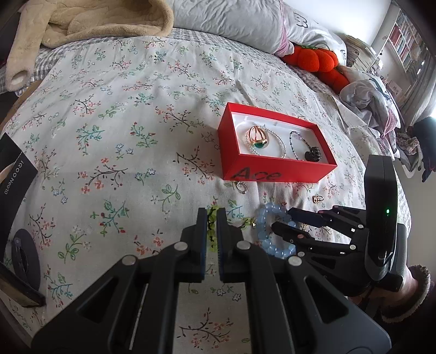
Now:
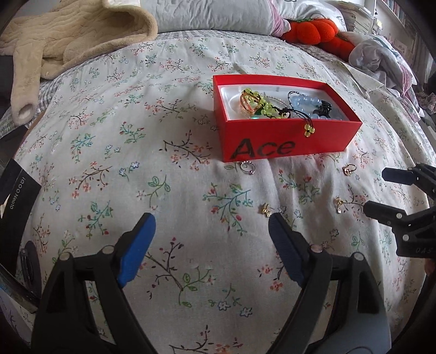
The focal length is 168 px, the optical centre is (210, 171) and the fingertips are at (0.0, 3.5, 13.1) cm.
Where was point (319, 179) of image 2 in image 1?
[292, 205]
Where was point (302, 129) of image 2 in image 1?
[290, 166]
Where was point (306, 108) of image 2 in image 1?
[294, 145]
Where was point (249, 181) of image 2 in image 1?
[242, 199]
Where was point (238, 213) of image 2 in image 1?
[232, 223]
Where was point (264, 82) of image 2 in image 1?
[267, 115]
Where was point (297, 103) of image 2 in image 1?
[290, 140]
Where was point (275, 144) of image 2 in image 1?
[266, 173]
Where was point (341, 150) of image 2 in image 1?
[314, 182]
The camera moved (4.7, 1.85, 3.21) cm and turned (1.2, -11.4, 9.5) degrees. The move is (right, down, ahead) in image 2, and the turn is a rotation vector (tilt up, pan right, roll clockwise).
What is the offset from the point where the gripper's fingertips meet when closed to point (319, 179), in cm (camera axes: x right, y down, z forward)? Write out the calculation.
Match in image 1: (292, 205)
Lens distortion: too large to triangulate
Estimated depth ≈ 15.5 cm
Right of the camera ≈ 11.8 cm
Down from the camera ≈ 0.8 cm
From the fingertips = (right, down, depth) − fingertips = (11.8, 0.8, 15.5) − (0.0, 3.5, 13.1) = (11.8, -2.7, 2.4) cm
Between the fingers? no
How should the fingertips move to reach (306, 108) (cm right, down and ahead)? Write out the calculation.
Match in image 1: (294, 145)
Lens distortion: too large to triangulate
Estimated depth ≈ 16.6 cm
Right of the camera ≈ 11.3 cm
Down from the camera ≈ -7.5 cm
From the fingertips = (right, down, depth) − fingertips = (11.3, -7.5, 16.6) − (0.0, 3.5, 13.1) = (11.3, -11.0, 3.5) cm
Between the fingers? no
